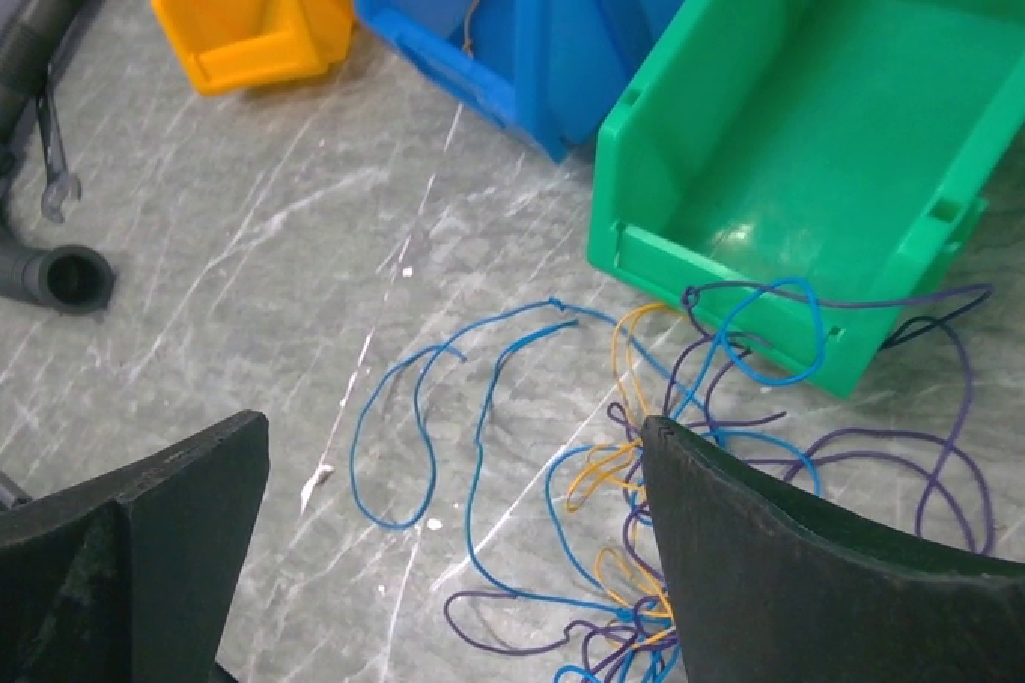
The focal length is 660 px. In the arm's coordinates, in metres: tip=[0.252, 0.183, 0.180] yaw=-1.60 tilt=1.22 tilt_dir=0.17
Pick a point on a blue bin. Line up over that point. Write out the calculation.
Blue bin: pixel (560, 39)
Where the gripper would land: (643, 485)
Offset right in the picture ≈ 0.002 m
Offset up in the picture ≈ 0.171 m
Picture right, in the arm's axes = (cos(yaw), sin(yaw)) = (cos(-1.60), sin(-1.60)) = (-0.029, -1.000)
Picture up, in the arm's axes = (-sin(yaw), cos(yaw)) = (1.000, -0.029)
Move = offset right × picture right + offset up × picture up = 0.002 × (-0.029, -1.000) + 0.171 × (1.000, -0.029) = (0.171, -0.007) m
New position = tip + move = (0.252, 0.183) + (0.171, -0.007) = (0.423, 0.176) m
Length of the move = √(0.171² + (-0.007)²) = 0.171 m
Lined up already (within 0.02 m)? 0.171 ≥ 0.02, so no
